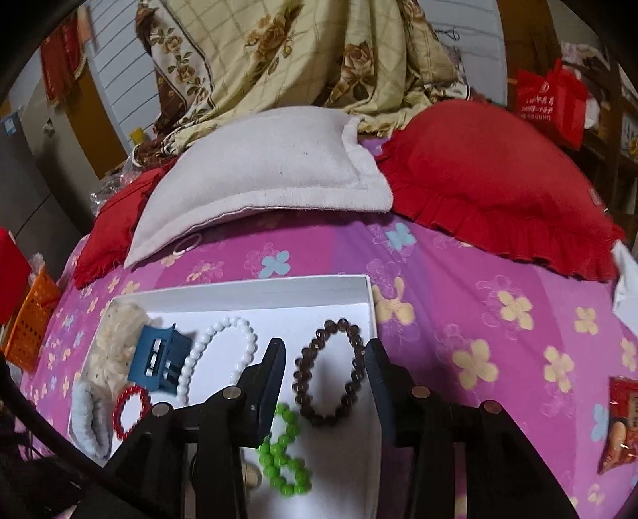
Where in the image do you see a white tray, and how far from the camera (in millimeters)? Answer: x=279, y=288, 203mm
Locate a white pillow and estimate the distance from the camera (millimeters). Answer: x=271, y=168, 249mm
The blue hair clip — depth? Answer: 177mm
